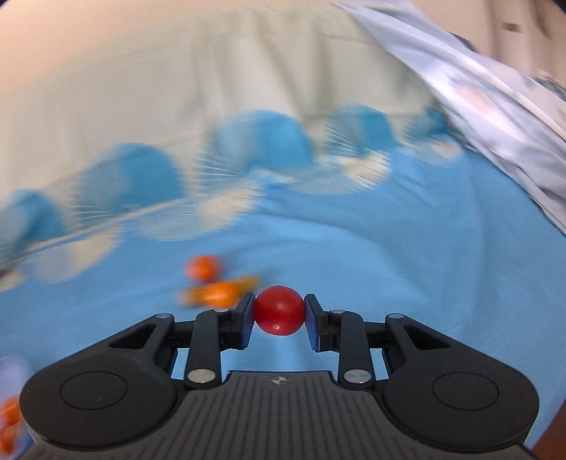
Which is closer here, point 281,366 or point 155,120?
point 281,366

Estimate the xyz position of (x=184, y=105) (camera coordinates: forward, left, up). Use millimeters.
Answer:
(466, 197, 269)

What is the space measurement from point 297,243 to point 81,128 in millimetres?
496

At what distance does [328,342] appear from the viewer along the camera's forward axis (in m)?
0.094

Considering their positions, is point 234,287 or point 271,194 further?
point 271,194

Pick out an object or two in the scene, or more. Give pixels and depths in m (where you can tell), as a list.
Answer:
- pale patterned fabric (495, 106)
- small red fruit (279, 310): 0.120 m
- orange fruits (212, 287): 0.285 m

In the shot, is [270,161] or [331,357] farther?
[270,161]

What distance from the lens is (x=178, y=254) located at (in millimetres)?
377

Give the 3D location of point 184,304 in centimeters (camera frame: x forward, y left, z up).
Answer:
(29.3, 11.4, -7.9)

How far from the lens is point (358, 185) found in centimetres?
47.2

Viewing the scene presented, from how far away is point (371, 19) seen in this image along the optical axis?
18.88 inches

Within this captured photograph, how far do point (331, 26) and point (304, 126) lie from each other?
30.5 cm

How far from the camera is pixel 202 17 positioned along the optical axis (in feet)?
1.353

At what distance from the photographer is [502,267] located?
9.61 inches

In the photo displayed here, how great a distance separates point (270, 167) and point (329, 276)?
32.8 cm

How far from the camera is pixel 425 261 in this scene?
0.290 meters

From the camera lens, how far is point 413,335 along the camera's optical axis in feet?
0.262

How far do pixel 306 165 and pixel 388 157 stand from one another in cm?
18.7
